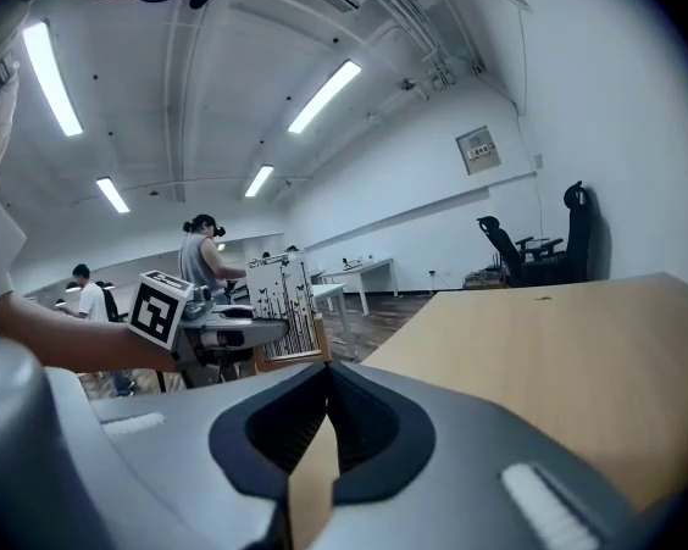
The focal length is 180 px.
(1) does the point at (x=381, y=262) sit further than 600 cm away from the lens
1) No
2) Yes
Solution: 1
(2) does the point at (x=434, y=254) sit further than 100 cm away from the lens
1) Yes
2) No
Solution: 1
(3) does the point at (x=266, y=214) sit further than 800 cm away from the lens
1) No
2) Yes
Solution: 1
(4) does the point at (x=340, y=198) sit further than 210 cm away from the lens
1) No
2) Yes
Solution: 2
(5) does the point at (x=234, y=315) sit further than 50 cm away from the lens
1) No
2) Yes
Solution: 1
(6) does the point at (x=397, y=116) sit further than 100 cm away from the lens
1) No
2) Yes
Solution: 2
